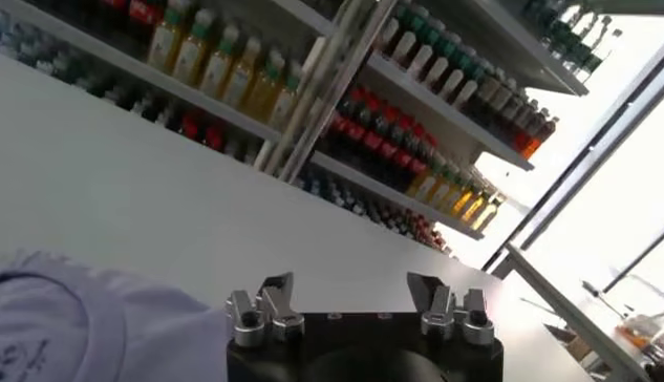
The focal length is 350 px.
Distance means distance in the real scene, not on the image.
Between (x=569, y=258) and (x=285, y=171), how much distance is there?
2.51m

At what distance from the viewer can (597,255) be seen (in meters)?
2.55

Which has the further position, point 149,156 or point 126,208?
point 149,156

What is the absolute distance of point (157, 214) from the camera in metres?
0.35

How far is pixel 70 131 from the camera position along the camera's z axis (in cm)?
38.2

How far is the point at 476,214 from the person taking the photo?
4.787 feet

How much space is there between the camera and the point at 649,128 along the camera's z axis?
219.4cm

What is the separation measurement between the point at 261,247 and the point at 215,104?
731 mm

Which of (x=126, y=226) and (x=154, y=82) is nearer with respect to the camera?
(x=126, y=226)

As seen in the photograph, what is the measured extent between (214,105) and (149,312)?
856 millimetres

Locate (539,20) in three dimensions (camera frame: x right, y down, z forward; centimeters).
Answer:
(73.3, -60.1, 122.5)

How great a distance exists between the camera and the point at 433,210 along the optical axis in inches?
53.98

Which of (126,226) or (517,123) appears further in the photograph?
(517,123)

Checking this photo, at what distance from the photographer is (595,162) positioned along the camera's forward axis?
2289mm

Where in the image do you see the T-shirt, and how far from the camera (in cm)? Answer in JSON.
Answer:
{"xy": [81, 325], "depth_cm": 21.8}

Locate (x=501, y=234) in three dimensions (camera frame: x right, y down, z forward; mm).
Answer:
(850, 218, 1722)

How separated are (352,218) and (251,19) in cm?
94.6

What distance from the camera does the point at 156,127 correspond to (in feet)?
1.64
